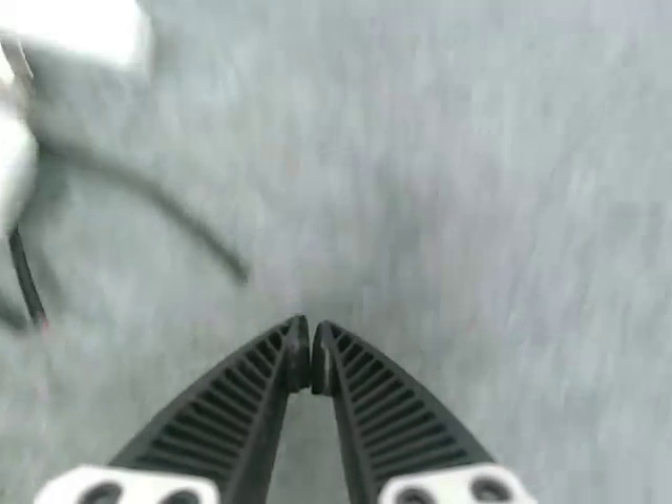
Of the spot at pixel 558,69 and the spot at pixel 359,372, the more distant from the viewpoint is the spot at pixel 558,69.
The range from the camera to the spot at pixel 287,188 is 7 inches.
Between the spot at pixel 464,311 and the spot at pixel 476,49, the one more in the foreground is the spot at pixel 464,311.
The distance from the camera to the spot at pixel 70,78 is 6 inches.
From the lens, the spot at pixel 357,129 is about 7 inches away.
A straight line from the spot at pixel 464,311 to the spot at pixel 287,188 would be 3 inches long.
